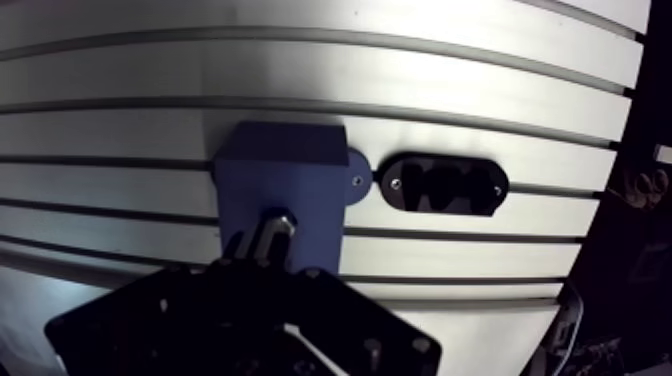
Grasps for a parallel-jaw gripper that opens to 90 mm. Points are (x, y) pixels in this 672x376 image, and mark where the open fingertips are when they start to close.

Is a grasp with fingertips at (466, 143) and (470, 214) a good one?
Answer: Yes

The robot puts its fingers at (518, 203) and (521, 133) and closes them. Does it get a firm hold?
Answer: No

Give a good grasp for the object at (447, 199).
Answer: [[444, 219], [450, 134]]

